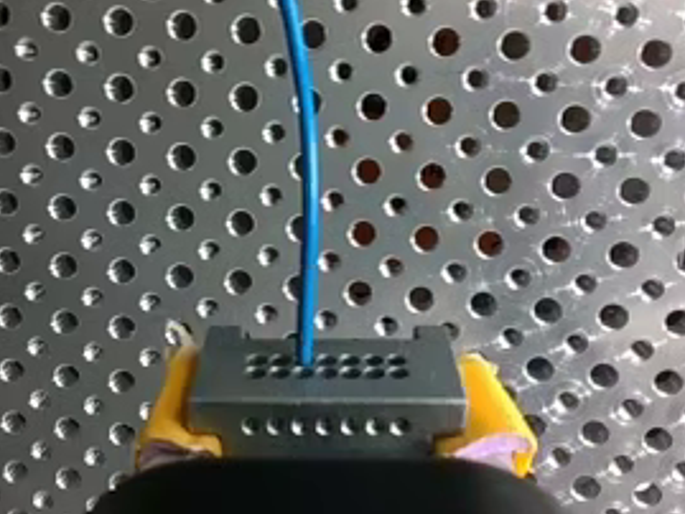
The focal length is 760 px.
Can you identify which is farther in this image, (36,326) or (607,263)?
(36,326)

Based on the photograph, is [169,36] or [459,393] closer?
[459,393]

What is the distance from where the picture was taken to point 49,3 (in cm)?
23.7

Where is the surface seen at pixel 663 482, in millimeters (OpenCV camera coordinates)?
(106, 75, 258)

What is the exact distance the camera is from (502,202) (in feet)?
0.79

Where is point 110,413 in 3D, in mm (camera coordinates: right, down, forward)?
(-82, 56, 269)

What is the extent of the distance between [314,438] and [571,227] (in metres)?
0.16

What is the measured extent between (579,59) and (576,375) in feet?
0.33

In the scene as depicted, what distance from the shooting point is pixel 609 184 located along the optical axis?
0.778 feet

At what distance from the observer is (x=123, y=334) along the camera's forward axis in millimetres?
265

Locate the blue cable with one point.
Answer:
(311, 156)

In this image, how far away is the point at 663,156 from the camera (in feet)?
0.77

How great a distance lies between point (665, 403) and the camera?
0.25 metres

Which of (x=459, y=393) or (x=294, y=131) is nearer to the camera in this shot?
(x=459, y=393)

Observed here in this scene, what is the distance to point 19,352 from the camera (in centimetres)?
26.6

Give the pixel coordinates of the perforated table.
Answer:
(599, 194)

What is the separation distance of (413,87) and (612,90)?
0.193 ft

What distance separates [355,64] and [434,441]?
0.500 feet

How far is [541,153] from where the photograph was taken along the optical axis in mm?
240
